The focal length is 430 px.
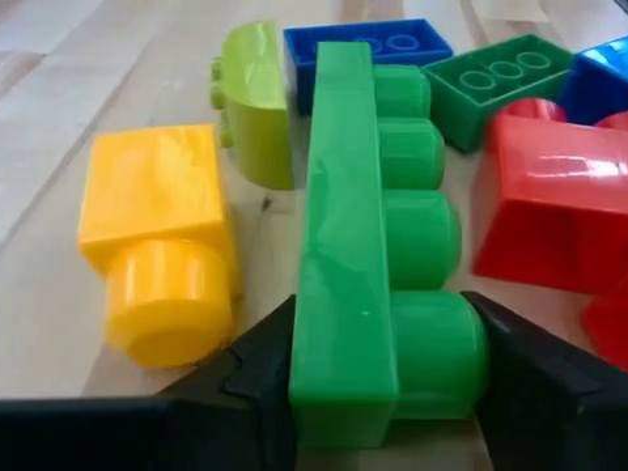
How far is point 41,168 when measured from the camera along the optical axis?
0.142 meters

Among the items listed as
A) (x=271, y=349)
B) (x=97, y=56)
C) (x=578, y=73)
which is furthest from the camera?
(x=97, y=56)

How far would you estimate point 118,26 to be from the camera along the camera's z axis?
0.203 m

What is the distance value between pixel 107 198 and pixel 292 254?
0.048 metres

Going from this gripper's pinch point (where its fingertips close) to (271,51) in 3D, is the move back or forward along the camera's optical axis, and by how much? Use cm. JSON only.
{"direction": "forward", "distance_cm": 2.1}

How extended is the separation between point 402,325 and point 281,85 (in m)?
0.076

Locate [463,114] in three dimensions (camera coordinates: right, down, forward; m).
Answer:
(0.048, -0.039, 0.133)

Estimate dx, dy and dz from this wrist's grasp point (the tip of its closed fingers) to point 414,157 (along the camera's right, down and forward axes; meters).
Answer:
(0.007, -0.041, 0.003)

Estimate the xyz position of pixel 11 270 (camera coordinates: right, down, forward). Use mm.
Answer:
(-79, 9, 117)

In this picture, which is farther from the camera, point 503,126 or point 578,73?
point 578,73

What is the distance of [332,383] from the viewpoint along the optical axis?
69 mm

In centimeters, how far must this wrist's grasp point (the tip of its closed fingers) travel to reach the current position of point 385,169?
3.8

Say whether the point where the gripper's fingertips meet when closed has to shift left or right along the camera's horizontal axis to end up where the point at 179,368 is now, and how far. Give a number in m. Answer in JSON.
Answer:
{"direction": "left", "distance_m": 0.049}

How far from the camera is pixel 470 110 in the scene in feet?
0.425

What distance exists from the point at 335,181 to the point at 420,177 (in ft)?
0.089

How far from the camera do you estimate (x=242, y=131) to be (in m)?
0.123

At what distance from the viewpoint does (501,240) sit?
10.0 cm

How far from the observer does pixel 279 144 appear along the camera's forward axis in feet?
0.402

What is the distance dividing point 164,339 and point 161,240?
0.78 inches

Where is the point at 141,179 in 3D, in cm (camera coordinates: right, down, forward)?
(-3.7, -1.2, 9.5)

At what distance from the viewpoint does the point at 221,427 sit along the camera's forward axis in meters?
0.049

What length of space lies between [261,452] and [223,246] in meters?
0.043

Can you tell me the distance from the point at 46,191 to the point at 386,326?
0.116 meters

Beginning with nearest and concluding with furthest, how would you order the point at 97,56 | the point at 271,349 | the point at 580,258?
the point at 271,349 < the point at 580,258 < the point at 97,56

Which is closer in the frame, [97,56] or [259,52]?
[259,52]

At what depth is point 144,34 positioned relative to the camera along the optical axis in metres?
0.198

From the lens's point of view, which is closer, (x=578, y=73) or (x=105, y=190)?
(x=105, y=190)
